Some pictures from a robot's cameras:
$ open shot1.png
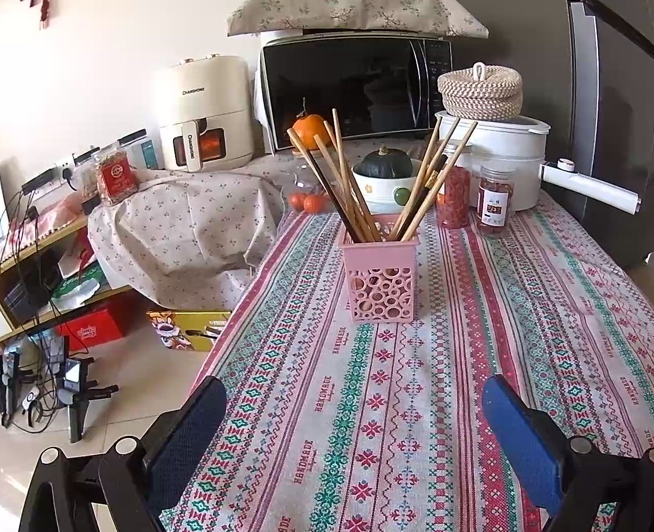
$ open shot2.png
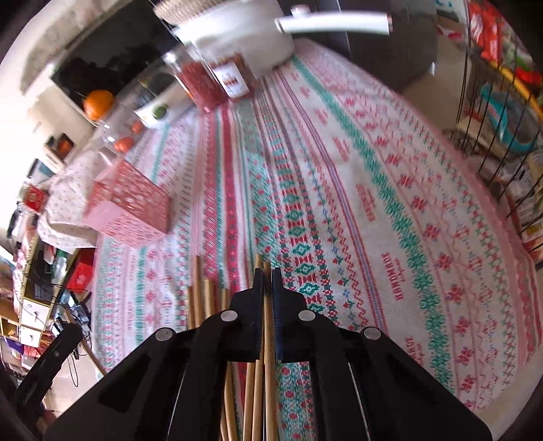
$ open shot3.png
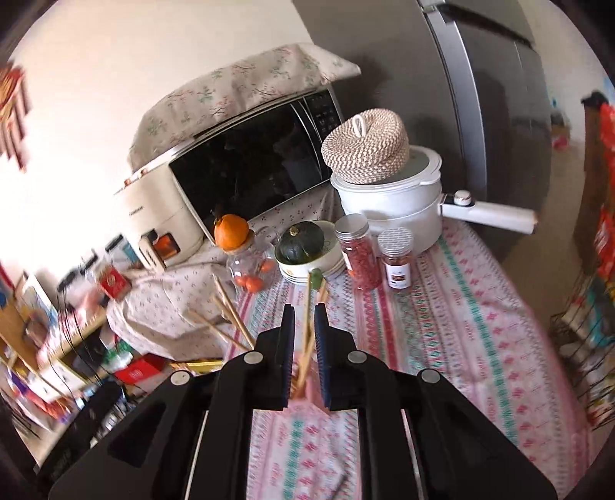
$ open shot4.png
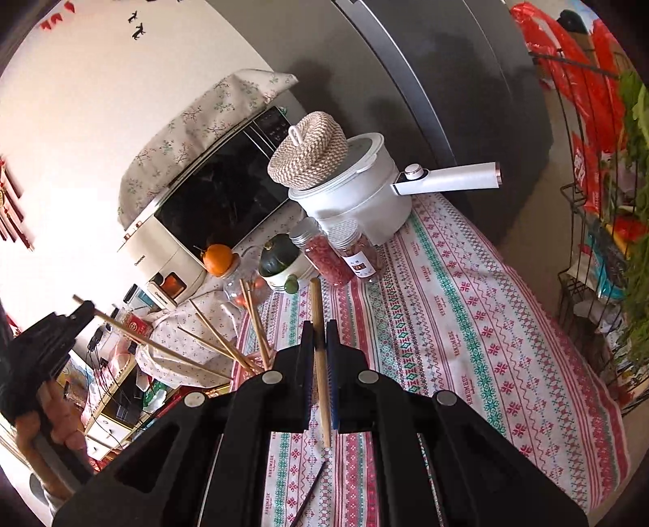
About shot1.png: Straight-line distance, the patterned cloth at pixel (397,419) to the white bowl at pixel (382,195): sixteen inches.
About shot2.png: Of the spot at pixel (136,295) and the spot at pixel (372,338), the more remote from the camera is the spot at pixel (136,295).
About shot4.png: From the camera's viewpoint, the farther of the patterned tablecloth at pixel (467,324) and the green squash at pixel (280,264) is the green squash.
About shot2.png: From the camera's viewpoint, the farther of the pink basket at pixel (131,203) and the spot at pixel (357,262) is the pink basket at pixel (131,203).
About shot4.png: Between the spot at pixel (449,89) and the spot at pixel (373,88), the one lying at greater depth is the spot at pixel (373,88).
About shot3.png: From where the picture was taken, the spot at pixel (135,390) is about thirty-two inches away.
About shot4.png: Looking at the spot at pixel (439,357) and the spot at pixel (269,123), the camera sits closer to the spot at pixel (439,357).
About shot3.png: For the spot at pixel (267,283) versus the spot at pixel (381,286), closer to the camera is the spot at pixel (381,286).
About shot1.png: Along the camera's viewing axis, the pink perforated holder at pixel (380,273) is thirteen inches out.
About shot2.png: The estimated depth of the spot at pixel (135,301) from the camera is nine inches.
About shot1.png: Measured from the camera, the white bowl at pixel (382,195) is twenty-two inches away.
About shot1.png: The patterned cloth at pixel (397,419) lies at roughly ten inches from the camera.
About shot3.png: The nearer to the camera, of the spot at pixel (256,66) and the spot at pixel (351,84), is the spot at pixel (256,66).
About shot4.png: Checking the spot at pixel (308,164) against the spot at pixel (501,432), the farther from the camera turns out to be the spot at pixel (308,164).
